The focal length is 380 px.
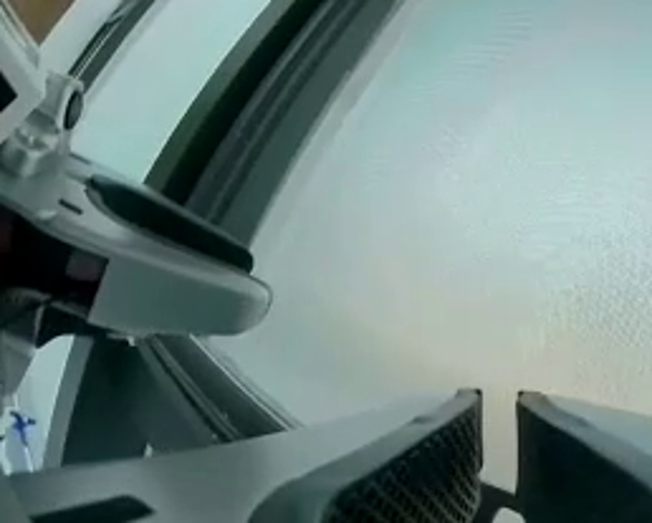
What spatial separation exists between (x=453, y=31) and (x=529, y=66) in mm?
139

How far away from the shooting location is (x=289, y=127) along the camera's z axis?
49.1 cm

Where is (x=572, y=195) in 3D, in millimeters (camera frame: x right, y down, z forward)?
(199, -52, 265)

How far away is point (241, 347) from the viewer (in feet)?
1.52

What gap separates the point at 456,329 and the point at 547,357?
7.9 centimetres

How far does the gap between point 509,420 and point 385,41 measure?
501 mm

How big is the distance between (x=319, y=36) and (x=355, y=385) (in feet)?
1.39

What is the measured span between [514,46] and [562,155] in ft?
0.56

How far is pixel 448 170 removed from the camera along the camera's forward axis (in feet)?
1.17

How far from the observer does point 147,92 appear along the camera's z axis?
3.534 feet

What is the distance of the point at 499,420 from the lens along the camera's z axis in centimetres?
25.7

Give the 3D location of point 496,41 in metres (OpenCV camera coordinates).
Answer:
(0.183, -0.262, 0.372)

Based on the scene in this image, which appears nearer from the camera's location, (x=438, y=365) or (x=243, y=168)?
(x=438, y=365)

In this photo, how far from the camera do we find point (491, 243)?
303mm

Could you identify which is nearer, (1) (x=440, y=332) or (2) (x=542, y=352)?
(2) (x=542, y=352)

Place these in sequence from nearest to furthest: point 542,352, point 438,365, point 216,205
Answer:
1. point 542,352
2. point 438,365
3. point 216,205

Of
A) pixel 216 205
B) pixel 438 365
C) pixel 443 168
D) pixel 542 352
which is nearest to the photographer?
pixel 542 352

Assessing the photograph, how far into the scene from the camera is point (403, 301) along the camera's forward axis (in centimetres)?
34.4

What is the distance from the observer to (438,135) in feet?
1.24

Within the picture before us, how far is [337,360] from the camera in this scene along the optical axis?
371mm

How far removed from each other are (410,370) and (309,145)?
32.1 centimetres

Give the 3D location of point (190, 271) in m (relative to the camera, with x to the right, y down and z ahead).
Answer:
(-0.051, 0.004, 0.154)
